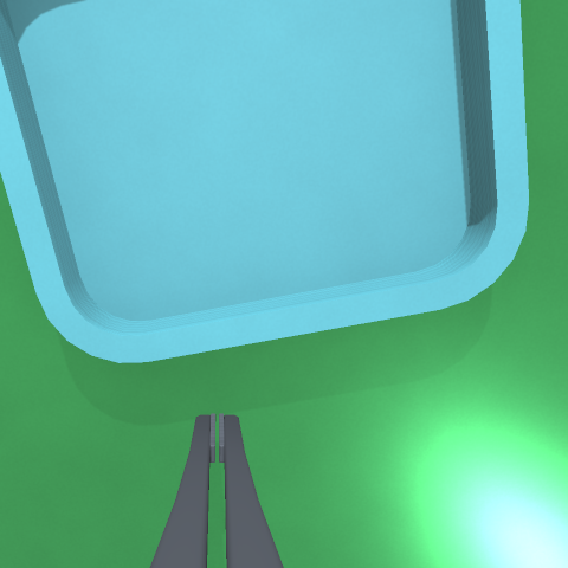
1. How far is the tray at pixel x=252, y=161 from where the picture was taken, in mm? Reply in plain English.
About 118 millimetres.
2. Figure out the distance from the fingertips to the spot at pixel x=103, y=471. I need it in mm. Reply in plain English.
The gap is 42 millimetres.
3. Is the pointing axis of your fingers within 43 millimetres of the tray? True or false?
False.
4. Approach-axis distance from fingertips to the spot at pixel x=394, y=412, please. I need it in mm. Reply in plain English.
Something like 7 millimetres.
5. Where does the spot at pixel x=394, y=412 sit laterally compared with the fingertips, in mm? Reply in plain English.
That's 52 millimetres to the right.
